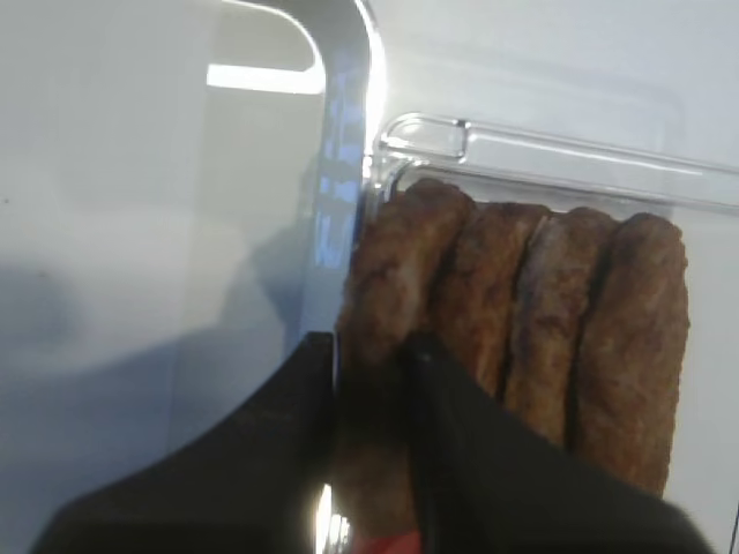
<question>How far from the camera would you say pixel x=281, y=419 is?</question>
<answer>8 centimetres.</answer>
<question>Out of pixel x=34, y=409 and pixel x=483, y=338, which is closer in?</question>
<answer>Pixel x=483, y=338.</answer>
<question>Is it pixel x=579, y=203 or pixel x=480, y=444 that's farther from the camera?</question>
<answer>Pixel x=579, y=203.</answer>
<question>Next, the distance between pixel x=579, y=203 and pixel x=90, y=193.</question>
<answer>16 centimetres.</answer>
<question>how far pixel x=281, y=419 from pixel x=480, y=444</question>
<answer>3 centimetres.</answer>
